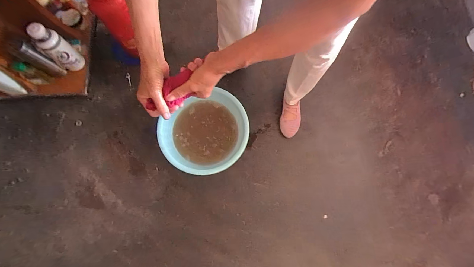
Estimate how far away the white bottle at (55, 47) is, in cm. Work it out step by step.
Edges: (26, 26), (83, 68)
True size: about 27.4 cm
Size in the image = sqrt((83 - 26)^2 + (68 - 26)^2) = 71 px
Focal length: about 210 px
Depth = focal length * true size / size in the image = 210 * 27.4 / 71 = 81.0 cm
